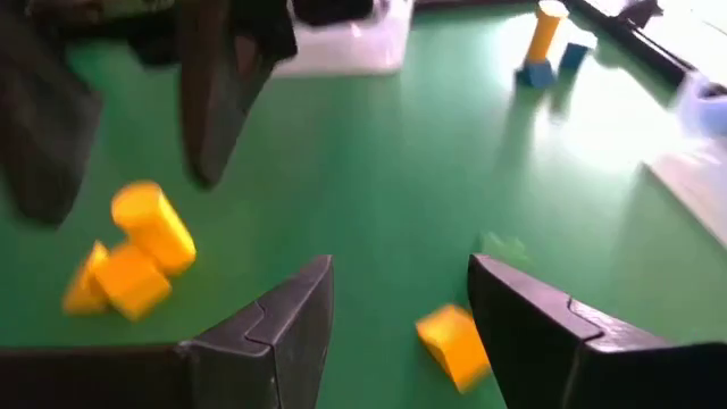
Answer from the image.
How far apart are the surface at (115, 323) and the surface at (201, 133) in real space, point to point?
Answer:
8.2 inches
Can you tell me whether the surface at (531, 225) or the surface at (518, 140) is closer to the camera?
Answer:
The surface at (531, 225)
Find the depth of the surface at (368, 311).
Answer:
9.9 inches
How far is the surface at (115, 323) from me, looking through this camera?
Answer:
9.4 inches
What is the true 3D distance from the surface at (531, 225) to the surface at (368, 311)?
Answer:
5.9 inches
